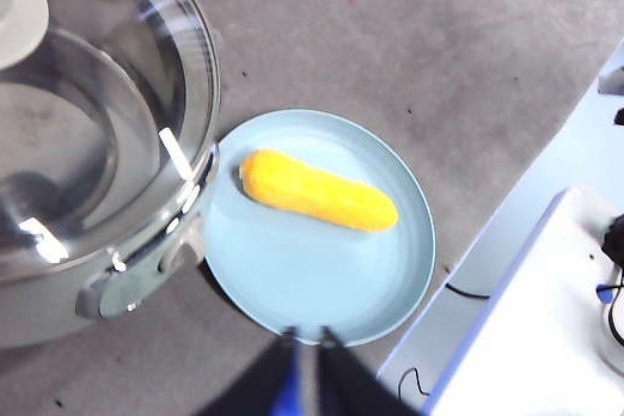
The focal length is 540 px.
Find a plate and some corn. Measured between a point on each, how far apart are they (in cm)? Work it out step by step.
Plate: at (305, 273), depth ≈ 42.2 cm
Corn: at (279, 181), depth ≈ 41.1 cm
Difference in the image plane ≈ 7.3 cm
Depth difference = 42.2 - 41.1 = 1.1 cm
Distance = √(difference in the image plane² + depth difference²) = √(7.3² + 1.1²) = 7.4 cm
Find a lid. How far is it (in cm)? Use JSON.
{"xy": [66, 117], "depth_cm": 37.9}
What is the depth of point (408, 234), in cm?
45.3
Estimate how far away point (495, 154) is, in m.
0.541
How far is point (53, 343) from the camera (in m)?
0.353
